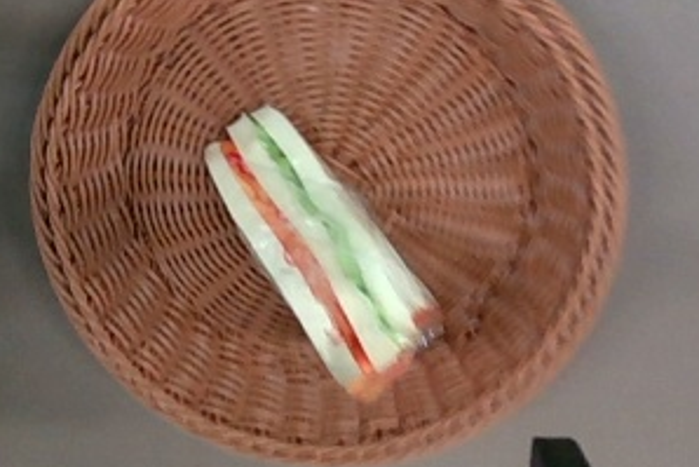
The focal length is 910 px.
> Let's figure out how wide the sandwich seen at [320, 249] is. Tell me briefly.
Best guess: 5.5 centimeters.
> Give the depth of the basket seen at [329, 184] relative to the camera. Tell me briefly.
Approximately 43.8 centimeters.
